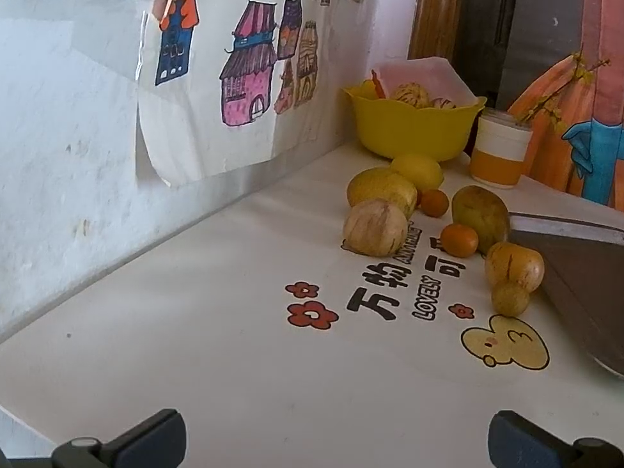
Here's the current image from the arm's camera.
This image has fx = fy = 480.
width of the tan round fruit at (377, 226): 1.8 inches.
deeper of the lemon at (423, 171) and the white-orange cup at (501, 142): The white-orange cup.
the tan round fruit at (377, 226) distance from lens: 13.7 inches.
